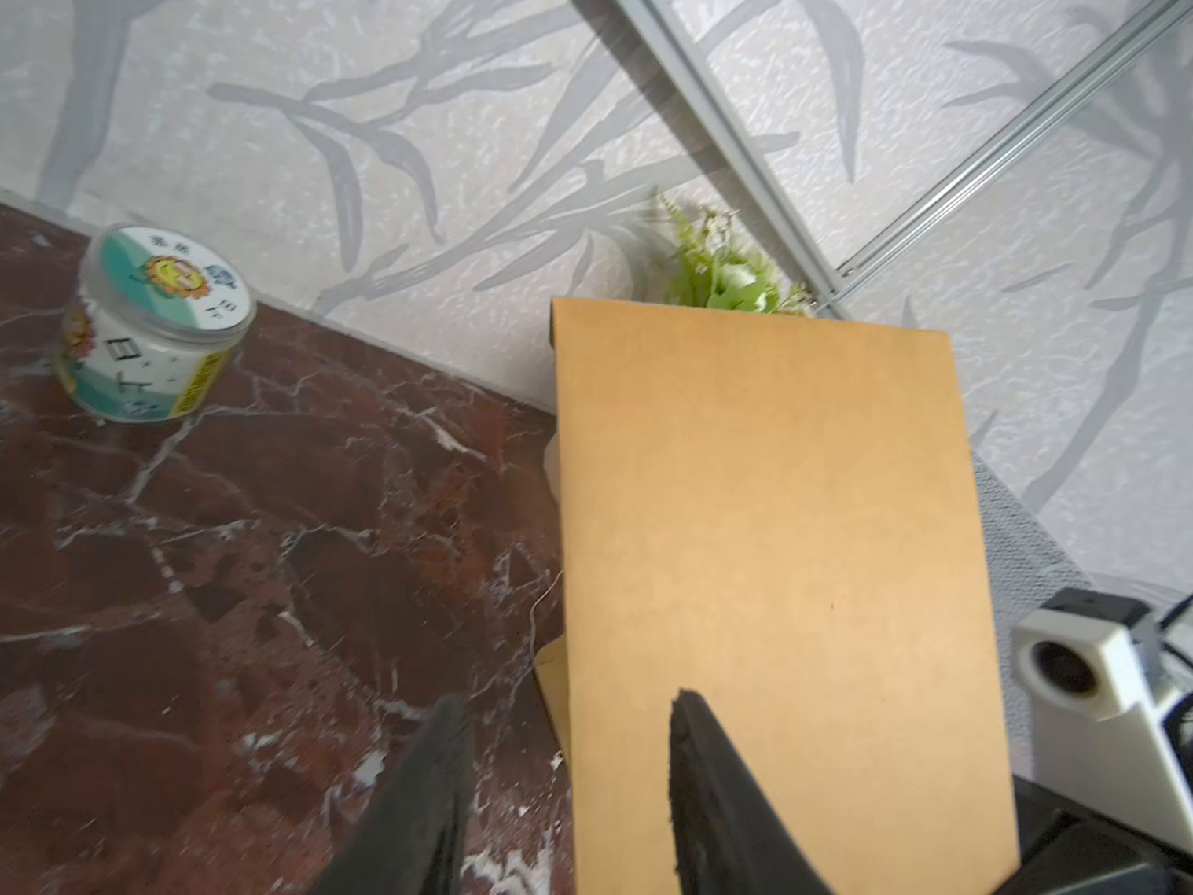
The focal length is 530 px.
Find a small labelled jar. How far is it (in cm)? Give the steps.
Pixel: (159, 316)
Edges: (104, 417), (192, 240)
Span in pixels = √((192 - 104)² + (417 - 240)²) = 198 px
Physical span ≈ 11.4 cm
Depth = focal length · physical span / span in pixels = 530 · 11.4 / 198 = 30.5 cm
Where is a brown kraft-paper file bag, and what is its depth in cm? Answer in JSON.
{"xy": [772, 510], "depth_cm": 16.3}
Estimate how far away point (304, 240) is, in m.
0.494
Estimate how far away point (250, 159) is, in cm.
43.1
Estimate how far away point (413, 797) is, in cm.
7.0
